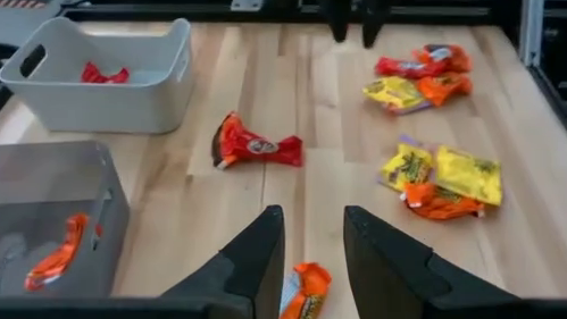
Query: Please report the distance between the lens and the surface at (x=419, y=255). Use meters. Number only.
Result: 0.073
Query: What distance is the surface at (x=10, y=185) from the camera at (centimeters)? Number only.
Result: 36.2
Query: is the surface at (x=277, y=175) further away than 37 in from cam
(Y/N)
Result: N
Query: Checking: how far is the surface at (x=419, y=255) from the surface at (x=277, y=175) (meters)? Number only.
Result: 0.334
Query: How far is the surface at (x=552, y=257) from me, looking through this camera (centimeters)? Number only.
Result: 34.0
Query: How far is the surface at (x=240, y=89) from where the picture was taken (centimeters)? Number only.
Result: 50.1
